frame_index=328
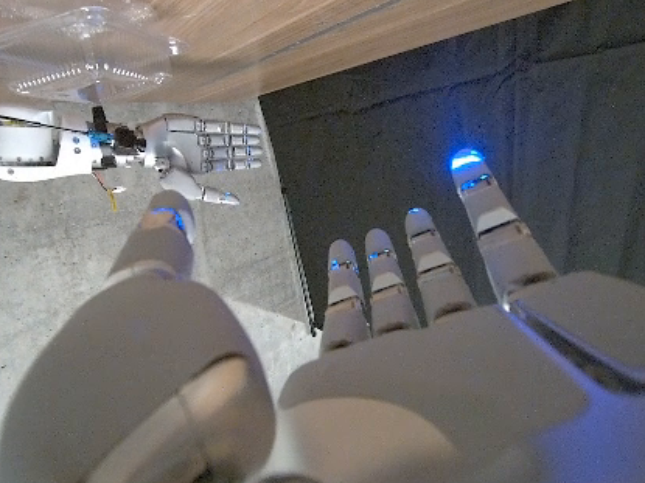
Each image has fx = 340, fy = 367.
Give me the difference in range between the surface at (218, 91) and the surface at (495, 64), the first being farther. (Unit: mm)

~166 mm

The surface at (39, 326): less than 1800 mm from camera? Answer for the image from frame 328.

Yes

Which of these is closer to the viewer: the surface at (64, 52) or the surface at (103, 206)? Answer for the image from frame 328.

The surface at (64, 52)

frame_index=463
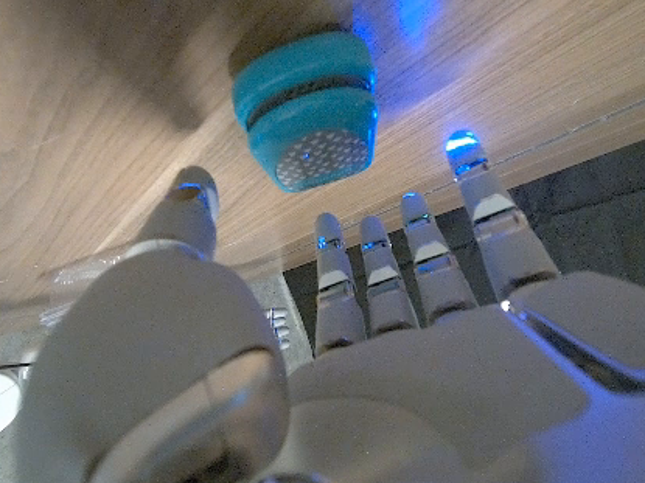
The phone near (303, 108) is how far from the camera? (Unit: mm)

~111 mm

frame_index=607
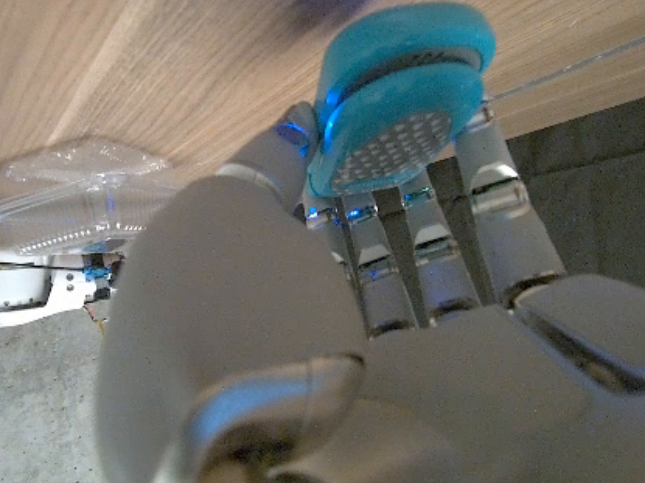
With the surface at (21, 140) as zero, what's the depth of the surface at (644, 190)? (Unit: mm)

~342 mm

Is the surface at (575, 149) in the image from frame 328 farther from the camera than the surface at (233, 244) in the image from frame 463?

Yes

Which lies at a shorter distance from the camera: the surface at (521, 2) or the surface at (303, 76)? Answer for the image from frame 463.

The surface at (303, 76)

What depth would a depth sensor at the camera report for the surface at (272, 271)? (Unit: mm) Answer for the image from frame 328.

~1306 mm

